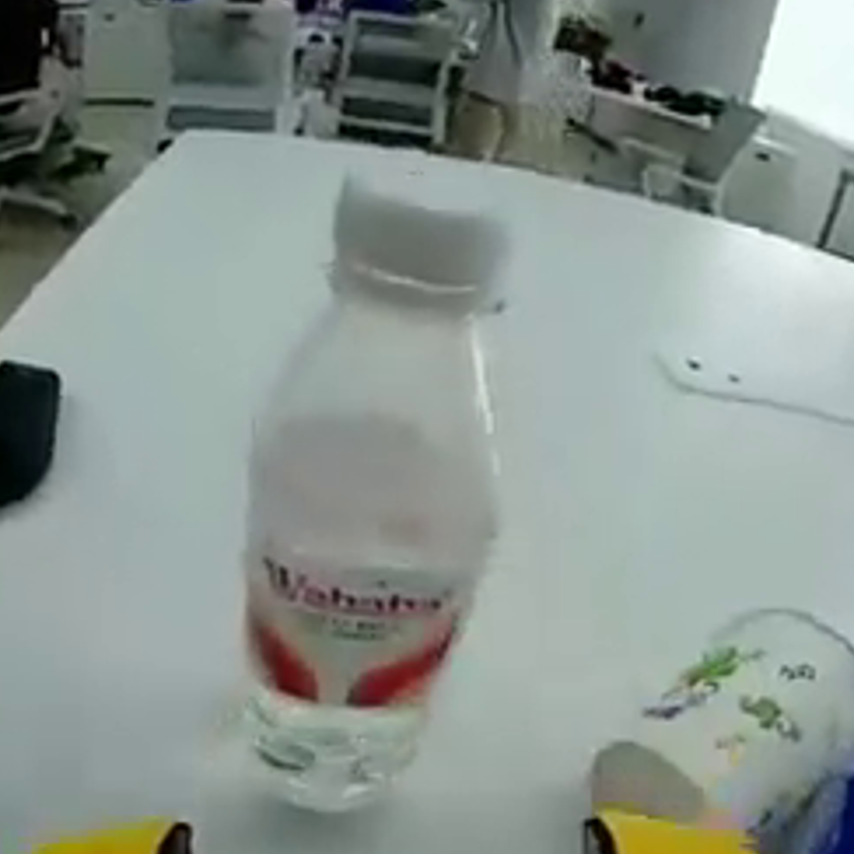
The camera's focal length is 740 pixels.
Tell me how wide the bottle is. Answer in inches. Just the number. 1.8
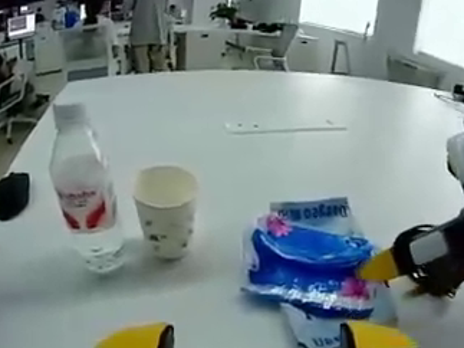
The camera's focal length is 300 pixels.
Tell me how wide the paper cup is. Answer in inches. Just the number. 2.1
